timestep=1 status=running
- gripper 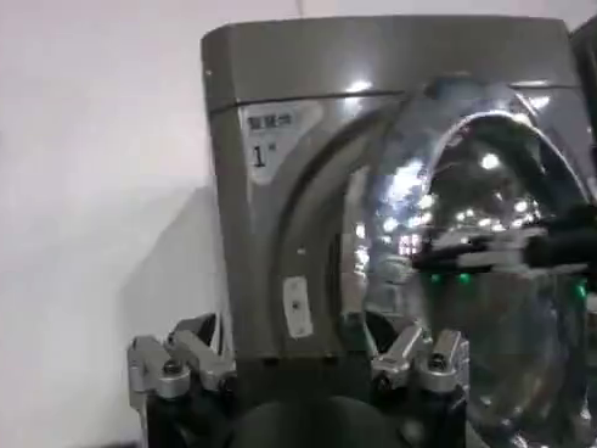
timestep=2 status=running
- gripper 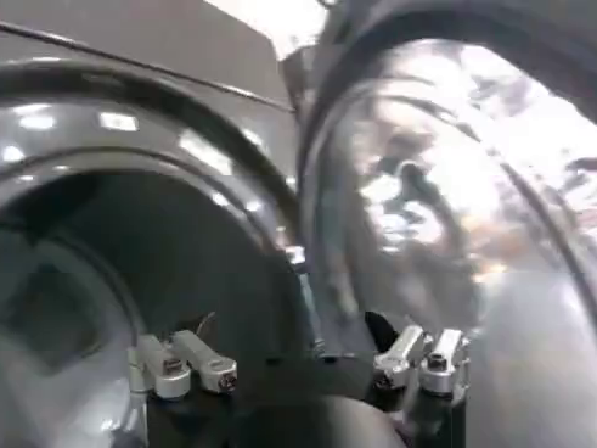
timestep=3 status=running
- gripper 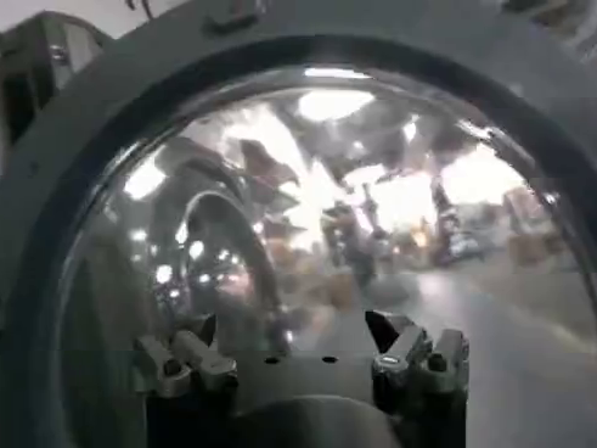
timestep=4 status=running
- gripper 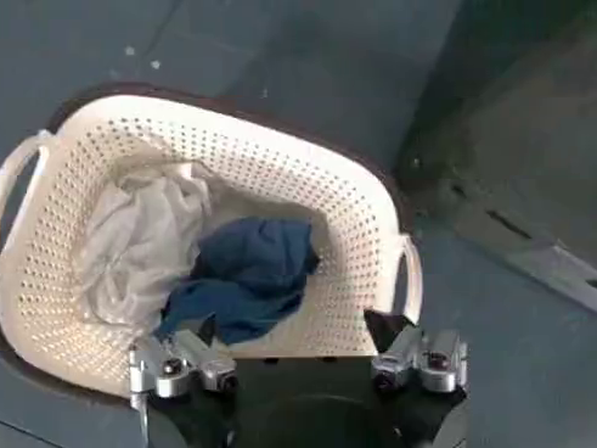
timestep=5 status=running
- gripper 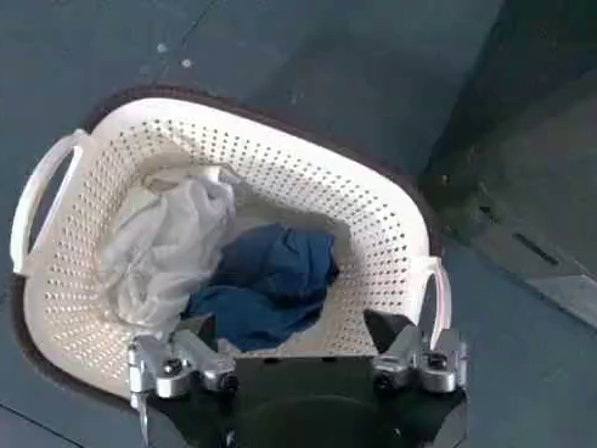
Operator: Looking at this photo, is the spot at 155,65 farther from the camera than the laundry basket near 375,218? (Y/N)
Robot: Y
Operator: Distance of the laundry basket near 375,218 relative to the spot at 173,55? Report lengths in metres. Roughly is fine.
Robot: 0.4 m
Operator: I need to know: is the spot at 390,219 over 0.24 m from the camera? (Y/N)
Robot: Y
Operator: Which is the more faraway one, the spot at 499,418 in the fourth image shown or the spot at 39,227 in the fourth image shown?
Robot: The spot at 499,418 in the fourth image shown
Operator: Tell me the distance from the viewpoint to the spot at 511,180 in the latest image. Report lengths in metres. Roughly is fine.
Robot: 0.5 m
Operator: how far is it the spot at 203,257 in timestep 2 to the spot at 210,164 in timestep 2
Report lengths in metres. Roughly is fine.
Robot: 0.1 m
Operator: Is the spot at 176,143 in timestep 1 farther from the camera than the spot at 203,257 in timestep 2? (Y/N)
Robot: Y
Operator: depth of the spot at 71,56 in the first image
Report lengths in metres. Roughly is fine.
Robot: 1.4 m
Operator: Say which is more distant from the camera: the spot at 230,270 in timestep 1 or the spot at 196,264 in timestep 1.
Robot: The spot at 196,264 in timestep 1
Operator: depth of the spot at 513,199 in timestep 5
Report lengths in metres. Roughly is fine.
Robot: 0.5 m
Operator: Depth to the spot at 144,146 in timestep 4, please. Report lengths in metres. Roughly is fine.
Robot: 0.5 m
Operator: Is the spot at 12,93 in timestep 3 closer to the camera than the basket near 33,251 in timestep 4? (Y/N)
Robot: N
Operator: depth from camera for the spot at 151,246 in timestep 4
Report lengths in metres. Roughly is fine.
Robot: 0.5 m
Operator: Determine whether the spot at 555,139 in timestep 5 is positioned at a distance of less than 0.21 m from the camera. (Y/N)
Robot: N
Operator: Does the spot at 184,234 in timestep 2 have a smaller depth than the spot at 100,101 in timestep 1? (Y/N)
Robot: Y
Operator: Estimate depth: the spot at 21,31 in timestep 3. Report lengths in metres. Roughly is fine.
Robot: 0.5 m
